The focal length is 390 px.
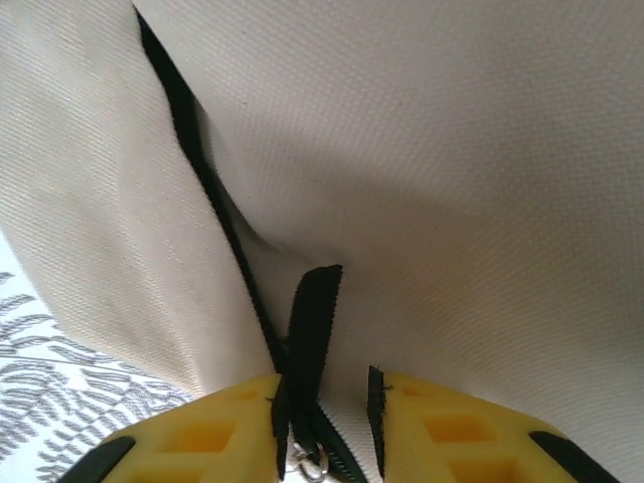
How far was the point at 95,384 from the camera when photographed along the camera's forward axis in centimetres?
13.4

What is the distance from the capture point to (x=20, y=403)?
13.3 centimetres

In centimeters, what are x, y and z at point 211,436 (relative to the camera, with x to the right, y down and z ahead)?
(-2.0, 3.5, 7.0)

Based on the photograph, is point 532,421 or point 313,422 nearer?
point 532,421

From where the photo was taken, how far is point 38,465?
13.8cm

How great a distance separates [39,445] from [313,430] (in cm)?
11.4

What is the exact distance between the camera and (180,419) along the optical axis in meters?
0.070

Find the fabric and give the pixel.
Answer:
(453,151)

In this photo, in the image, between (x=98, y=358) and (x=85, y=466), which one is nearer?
(x=85, y=466)

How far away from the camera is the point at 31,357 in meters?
0.130

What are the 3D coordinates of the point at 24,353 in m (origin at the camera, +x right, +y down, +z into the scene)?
(-0.100, 0.038, 0.130)

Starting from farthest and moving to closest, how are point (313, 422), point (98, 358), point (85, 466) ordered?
point (98, 358) > point (313, 422) > point (85, 466)

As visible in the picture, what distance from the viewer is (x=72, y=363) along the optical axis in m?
0.131

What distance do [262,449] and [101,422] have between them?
0.102m

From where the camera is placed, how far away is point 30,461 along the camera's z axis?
137 mm

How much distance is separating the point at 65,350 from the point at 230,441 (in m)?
0.099

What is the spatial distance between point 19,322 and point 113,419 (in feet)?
0.148

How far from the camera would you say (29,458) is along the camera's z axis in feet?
0.450
